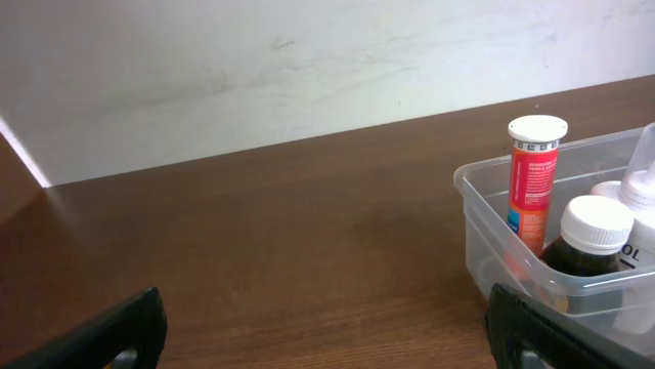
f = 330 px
Q1. Fingertips to the white cap at pixel column 597, row 218: how far? No need to be exact. Reply in plain English.
A1. Distance from the fingertips to the white cap at pixel column 597, row 218: 166 millimetres.

